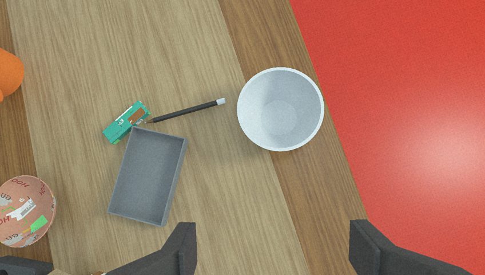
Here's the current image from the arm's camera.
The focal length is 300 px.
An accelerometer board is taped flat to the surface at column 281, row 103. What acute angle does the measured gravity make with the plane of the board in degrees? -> 89 deg
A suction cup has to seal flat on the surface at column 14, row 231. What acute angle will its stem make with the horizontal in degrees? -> 40 deg
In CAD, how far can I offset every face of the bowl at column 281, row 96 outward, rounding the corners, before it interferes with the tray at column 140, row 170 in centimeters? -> 9.0 cm
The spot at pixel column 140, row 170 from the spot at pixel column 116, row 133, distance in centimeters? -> 6.9 cm
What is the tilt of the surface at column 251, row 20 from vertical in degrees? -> 90 deg
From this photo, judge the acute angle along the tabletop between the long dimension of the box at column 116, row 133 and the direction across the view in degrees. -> 42 deg
